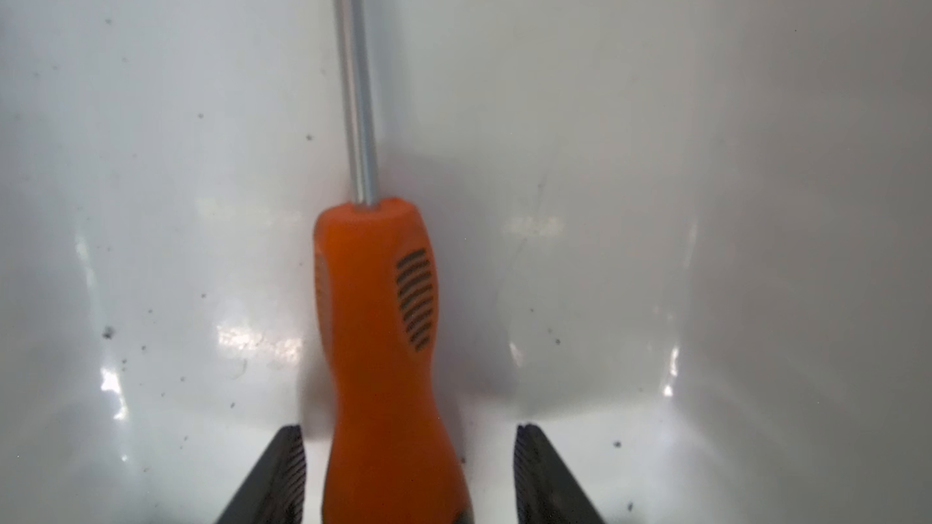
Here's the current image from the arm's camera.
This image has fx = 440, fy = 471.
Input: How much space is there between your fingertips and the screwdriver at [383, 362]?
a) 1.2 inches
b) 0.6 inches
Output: a) 1.2 inches
